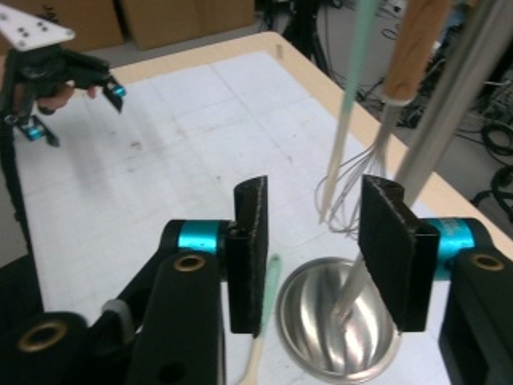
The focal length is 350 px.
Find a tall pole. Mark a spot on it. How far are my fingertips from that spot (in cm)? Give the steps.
Where the fingertips would meet: at (306, 212), depth ≈ 11.2 cm
Tall pole: at (452, 97), depth ≈ 16.3 cm
Forward = object depth - fingertip depth = 16.3 - 11.2 = 5.1 cm
Right of the fingertips ≈ 7.3 cm
Down from the fingertips ≈ -5.1 cm
Straight-line distance = sqrt(forward^2 + right^2 + down^2) = sqrt(5.1^2 + 7.3^2 + (-5.1)^2) = 10.3 cm
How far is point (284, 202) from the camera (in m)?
0.51
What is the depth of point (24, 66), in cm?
41.8
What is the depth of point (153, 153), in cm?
56.1
